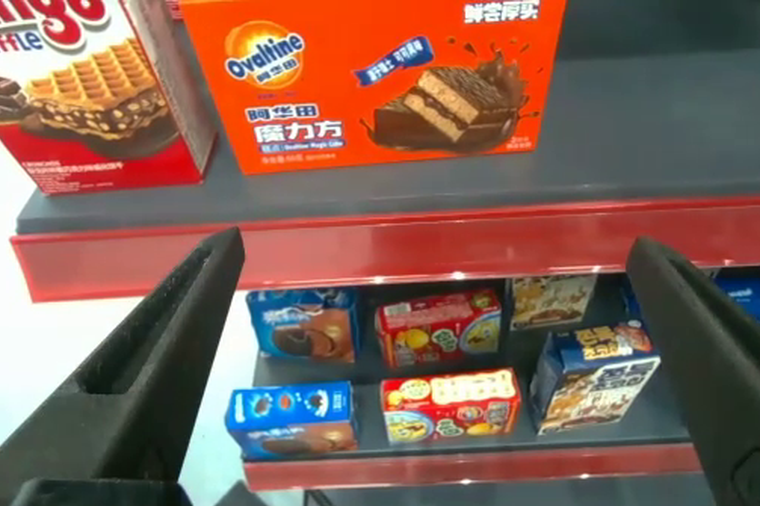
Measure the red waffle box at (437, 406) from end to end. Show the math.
Physical size ≈ 14.5 cm
Edges: (384, 412), (519, 399)
Size in the image = sqrt((519 - 384)^2 + (412 - 399)^2) = 136 px
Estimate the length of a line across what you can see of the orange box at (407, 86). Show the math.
Physical size ≈ 16.3 cm
Edges: (210, 86), (547, 86)
Size in the image = 547 - 210 = 337 px
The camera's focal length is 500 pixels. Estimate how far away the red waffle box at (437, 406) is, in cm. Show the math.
Distance from the camera = focal length * physical size / size in the image = 500 * 14.5 / 136 = 53.3 cm
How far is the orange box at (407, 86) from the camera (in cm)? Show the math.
Distance from the camera = focal length * physical size / size in the image = 500 * 16.3 / 337 = 24.2 cm
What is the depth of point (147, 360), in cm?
8.8
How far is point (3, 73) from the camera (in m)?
0.22
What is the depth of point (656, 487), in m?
0.91
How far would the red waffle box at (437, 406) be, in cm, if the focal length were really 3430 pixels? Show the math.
Distance from the camera = focal length * physical size / size in the image = 3430 * 14.5 / 136 = 365.7 cm
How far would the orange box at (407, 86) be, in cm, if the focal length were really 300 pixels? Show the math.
Distance from the camera = focal length * physical size / size in the image = 300 * 16.3 / 337 = 14.5 cm
